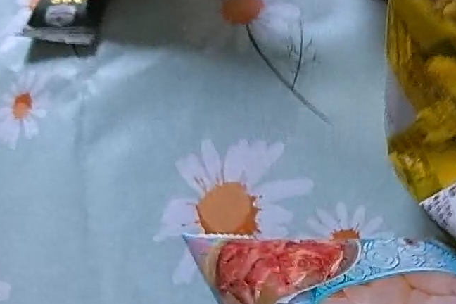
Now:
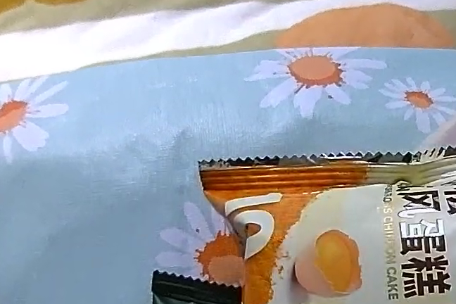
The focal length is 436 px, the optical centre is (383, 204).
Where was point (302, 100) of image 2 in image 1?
out of view
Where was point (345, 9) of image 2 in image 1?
out of view
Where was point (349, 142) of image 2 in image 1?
out of view
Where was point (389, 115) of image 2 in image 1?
out of view
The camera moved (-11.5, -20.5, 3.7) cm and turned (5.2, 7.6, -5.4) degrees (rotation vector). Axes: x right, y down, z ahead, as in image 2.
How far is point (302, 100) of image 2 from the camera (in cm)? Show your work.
In image 1: out of view, so can't triangulate
Depth: about 18.3 cm
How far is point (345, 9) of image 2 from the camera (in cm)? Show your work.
In image 1: out of view, so can't triangulate
Depth: about 40.1 cm
